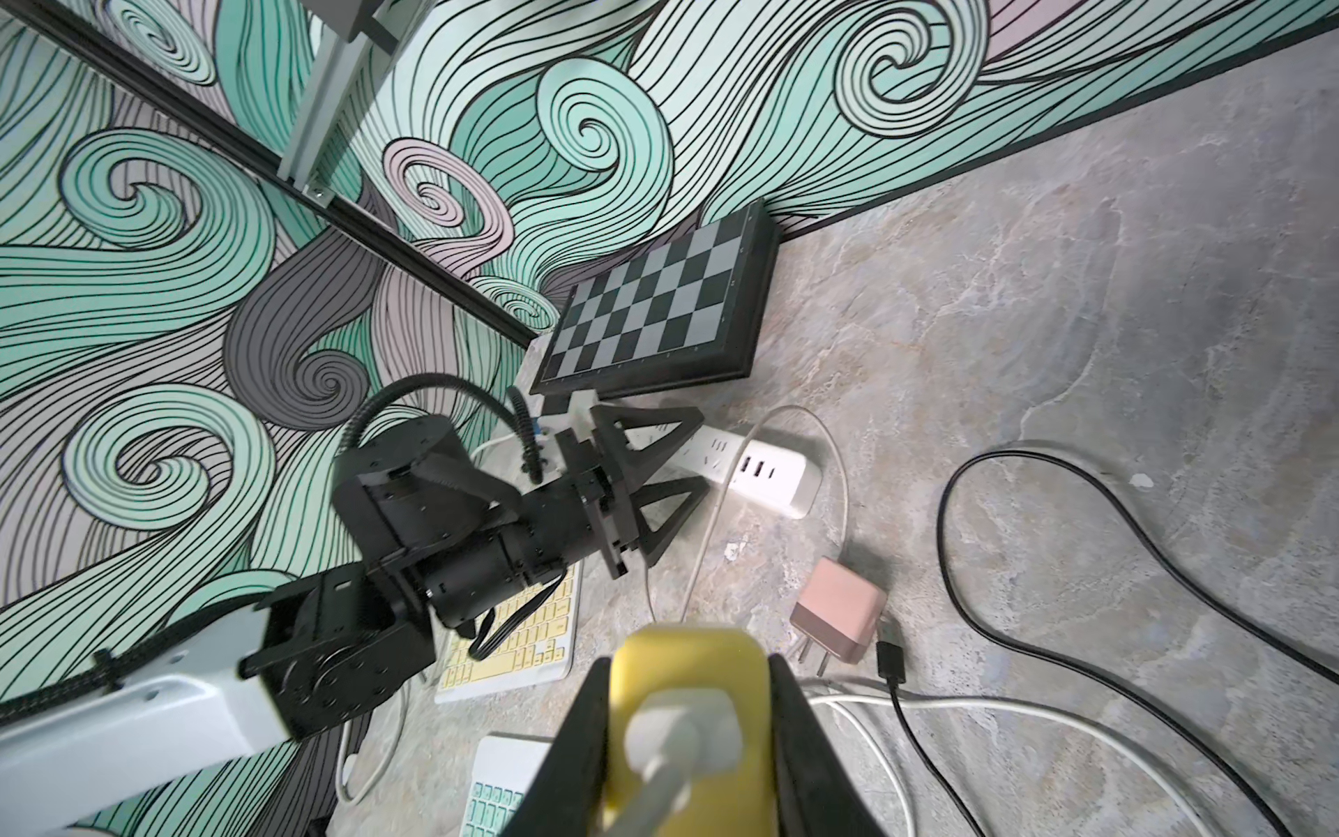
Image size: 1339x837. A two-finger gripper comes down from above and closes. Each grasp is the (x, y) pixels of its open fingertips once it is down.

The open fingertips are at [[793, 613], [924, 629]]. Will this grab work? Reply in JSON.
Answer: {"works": true}

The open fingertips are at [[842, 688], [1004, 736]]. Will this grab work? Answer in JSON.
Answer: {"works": false, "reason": "finger_hits_object"}

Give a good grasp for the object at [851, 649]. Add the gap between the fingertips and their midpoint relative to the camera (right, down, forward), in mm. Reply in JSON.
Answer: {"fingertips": [[792, 647], [914, 593]], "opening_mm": 84, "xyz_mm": [102, 118, 287]}

